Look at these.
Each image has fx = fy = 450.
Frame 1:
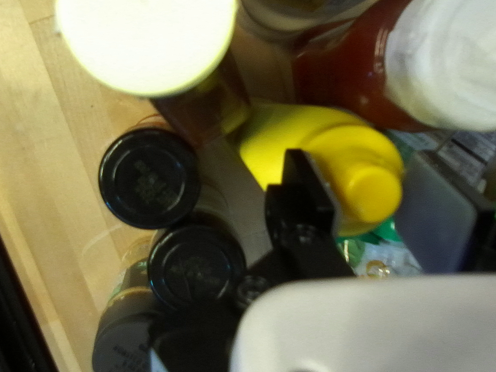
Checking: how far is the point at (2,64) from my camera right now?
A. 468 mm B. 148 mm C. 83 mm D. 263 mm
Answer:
D
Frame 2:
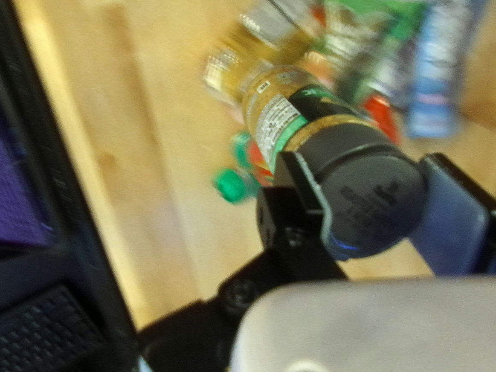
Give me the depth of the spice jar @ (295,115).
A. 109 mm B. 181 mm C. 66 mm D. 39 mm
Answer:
B
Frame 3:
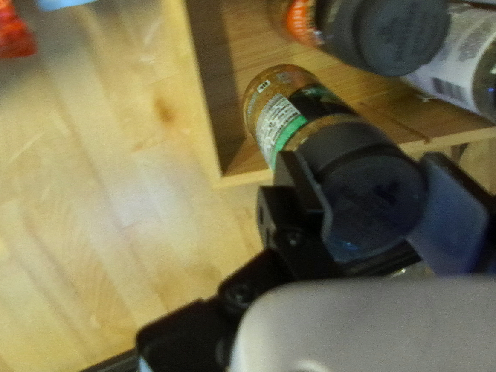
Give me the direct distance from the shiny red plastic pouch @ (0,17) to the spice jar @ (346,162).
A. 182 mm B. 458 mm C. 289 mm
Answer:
A
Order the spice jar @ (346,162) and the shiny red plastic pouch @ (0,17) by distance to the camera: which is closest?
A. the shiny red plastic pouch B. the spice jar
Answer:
B
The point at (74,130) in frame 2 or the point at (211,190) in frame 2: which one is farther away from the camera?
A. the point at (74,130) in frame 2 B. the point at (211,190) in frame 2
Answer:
B
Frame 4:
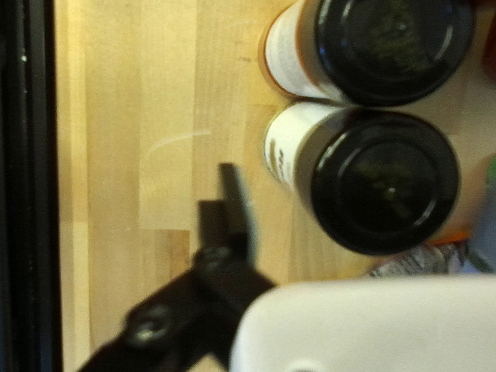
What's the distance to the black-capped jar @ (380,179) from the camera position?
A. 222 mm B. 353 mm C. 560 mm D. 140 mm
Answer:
D
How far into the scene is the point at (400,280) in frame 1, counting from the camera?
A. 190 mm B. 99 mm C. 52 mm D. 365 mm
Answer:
B
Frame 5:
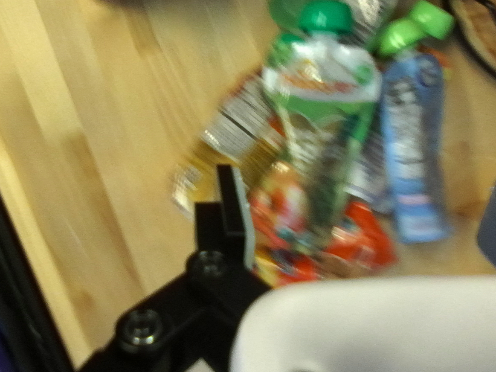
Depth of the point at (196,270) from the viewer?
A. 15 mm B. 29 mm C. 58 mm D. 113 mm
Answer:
D
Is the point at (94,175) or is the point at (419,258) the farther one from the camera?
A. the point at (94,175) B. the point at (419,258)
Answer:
B
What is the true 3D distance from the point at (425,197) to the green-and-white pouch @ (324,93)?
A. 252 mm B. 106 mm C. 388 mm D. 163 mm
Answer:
B
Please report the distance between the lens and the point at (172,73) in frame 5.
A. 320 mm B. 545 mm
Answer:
A
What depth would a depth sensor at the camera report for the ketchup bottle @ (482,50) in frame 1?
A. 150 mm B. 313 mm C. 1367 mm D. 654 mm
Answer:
A
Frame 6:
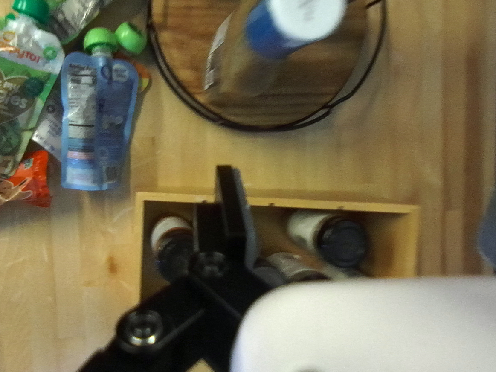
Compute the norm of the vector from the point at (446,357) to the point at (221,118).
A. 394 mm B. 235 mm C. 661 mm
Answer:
A
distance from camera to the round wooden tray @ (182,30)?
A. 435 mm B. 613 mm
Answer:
A
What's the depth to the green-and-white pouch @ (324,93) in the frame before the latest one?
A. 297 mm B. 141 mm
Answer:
A
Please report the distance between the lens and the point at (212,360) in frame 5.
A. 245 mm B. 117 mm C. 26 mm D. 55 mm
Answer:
B
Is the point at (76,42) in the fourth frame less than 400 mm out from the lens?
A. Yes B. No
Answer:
A
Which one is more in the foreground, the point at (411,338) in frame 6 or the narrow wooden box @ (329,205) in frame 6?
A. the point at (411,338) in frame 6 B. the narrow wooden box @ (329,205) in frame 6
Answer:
A
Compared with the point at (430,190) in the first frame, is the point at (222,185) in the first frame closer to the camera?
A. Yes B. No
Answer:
B
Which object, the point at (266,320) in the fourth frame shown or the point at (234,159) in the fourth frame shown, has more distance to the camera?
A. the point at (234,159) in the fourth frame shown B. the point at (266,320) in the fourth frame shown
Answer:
A
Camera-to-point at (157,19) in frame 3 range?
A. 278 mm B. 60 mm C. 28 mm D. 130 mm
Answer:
A
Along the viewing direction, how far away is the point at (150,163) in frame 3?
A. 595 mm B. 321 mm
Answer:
B
